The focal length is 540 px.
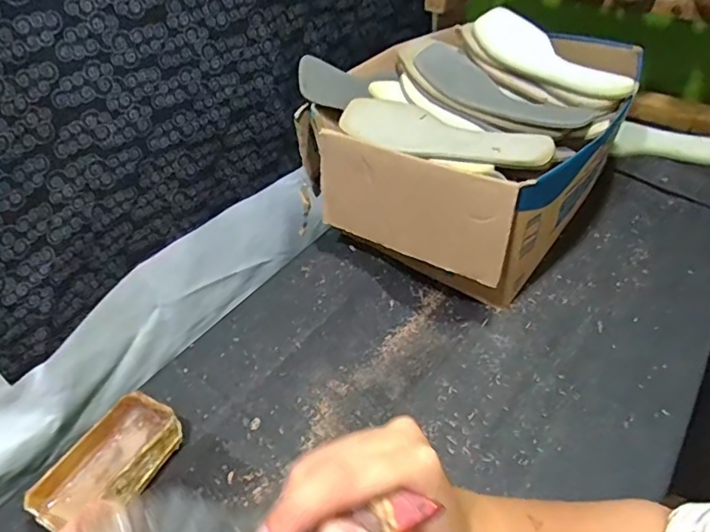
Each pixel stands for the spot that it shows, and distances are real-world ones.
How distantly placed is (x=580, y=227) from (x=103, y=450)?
23.50 inches

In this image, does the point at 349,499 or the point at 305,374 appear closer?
the point at 349,499

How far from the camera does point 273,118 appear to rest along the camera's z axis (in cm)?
82.2

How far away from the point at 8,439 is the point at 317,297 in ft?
1.322

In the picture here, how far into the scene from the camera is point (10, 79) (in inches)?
21.07

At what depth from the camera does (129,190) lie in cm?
70.2

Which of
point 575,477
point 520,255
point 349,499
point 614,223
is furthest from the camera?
point 614,223

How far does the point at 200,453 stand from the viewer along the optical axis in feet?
1.702

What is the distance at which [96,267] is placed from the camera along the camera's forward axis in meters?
0.698

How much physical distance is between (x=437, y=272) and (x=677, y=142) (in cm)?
45.5

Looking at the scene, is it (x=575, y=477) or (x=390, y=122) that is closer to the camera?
(x=575, y=477)

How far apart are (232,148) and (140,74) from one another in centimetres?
17.7

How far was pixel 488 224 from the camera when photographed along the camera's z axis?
0.523 metres

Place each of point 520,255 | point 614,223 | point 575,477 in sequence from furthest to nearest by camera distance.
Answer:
point 614,223 → point 520,255 → point 575,477

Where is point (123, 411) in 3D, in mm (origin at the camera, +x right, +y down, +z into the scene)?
(-222, 140, 524)

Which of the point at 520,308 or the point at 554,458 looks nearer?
the point at 554,458

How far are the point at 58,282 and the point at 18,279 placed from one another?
0.052m

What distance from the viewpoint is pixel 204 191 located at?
78.8 centimetres

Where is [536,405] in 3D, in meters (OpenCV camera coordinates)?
(0.177, 0.137, 0.529)

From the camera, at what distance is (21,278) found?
1.967ft

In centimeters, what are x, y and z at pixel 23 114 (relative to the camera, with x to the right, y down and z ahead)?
(-33.9, -15.6, 56.0)

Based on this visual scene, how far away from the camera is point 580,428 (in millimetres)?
509

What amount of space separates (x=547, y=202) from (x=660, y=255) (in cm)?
21.6
